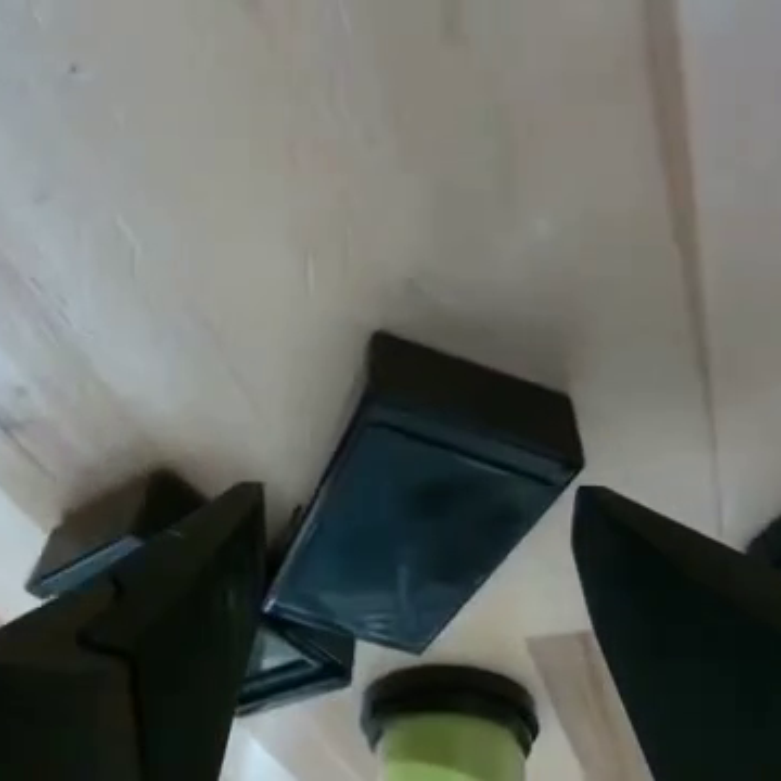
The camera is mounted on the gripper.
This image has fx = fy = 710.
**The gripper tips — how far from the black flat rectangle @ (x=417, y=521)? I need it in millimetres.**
I estimate 5 millimeters.

